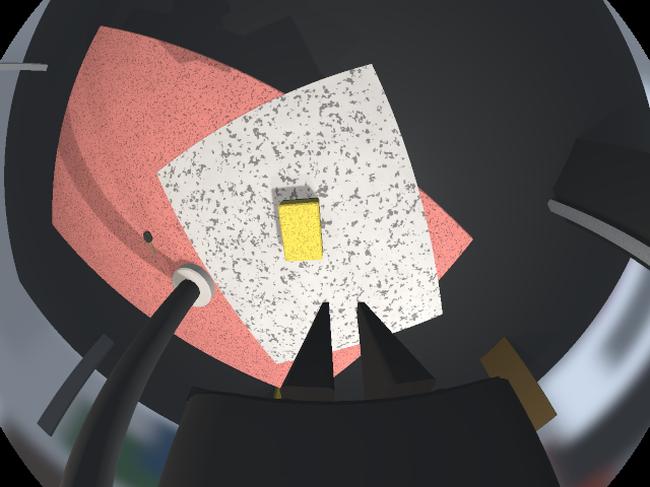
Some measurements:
Question: Quick one: the key at x=148, y=239 nearer the lens than point x=445, y=22?
A. Yes
B. No
Answer: A. Yes

Question: Estimate how far the sponge at x=301, y=229 lies from point x=125, y=167 in the physical scene.
A. 37.2 cm
B. 56.6 cm
Answer: A. 37.2 cm

Question: In this photo, does the sponge at x=301, y=229 lie less than 20 cm from the point the shot was taken from?
A. No
B. Yes
Answer: A. No

